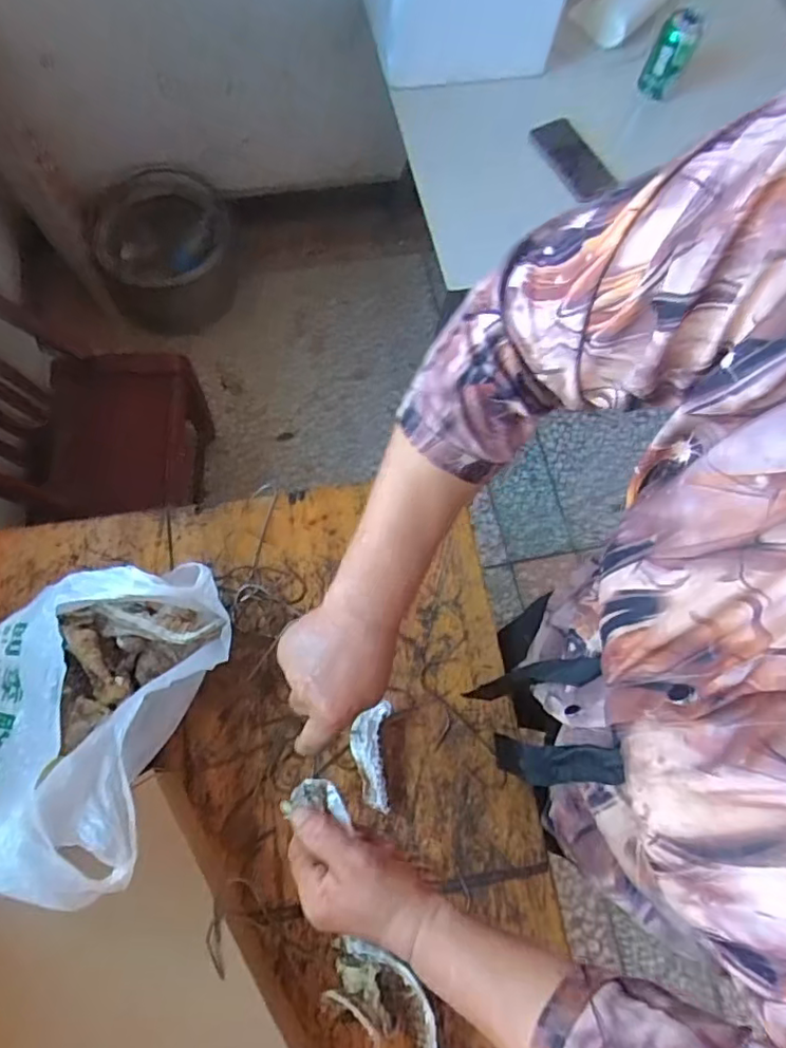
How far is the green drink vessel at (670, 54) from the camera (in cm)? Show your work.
Opposite edges: (693, 8), (648, 98)
Real size ~ 16.3 cm
Apparent size = sqrt((693 - 648)**2 + (98 - 8)**2) = 101 px
Focal length ~ 630 px
Depth = focal length * real size / apparent size = 630 * 16.3 / 101 = 101.7 cm
